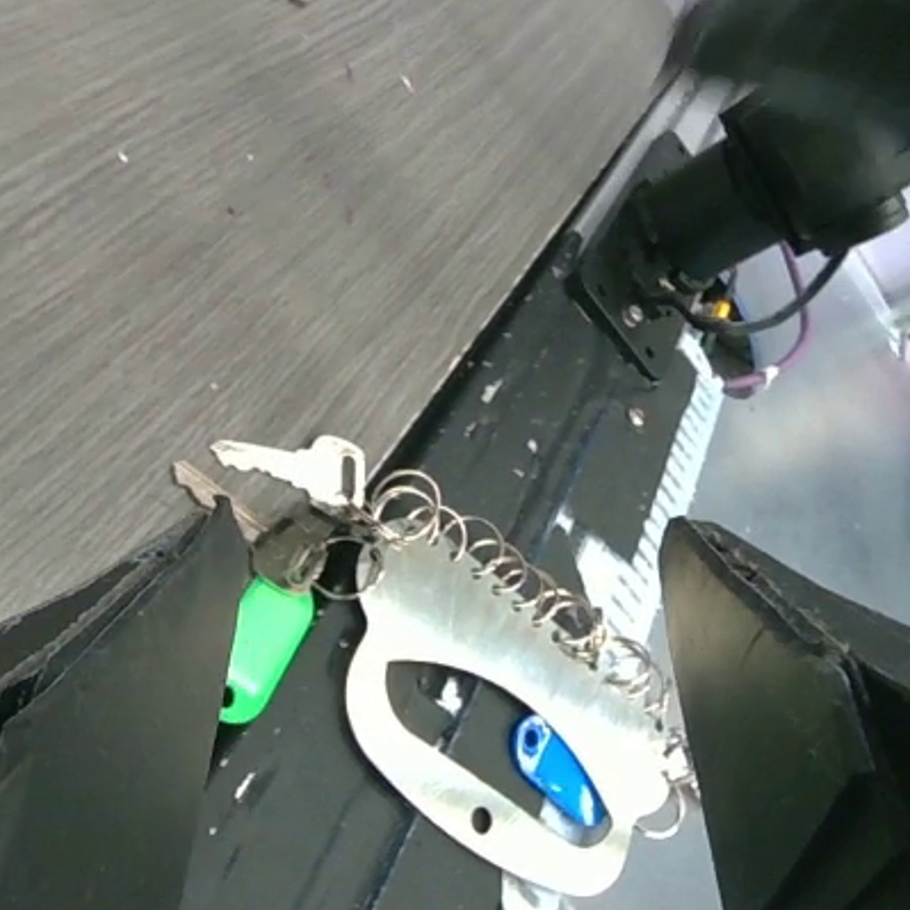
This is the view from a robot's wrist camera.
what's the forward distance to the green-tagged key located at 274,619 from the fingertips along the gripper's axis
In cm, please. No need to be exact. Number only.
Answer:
4
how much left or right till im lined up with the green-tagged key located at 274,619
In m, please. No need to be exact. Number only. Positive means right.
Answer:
-0.05
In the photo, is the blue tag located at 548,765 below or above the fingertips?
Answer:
Below
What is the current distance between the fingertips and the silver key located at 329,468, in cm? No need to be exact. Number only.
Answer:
15
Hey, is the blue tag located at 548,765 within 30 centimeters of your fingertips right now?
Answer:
Yes
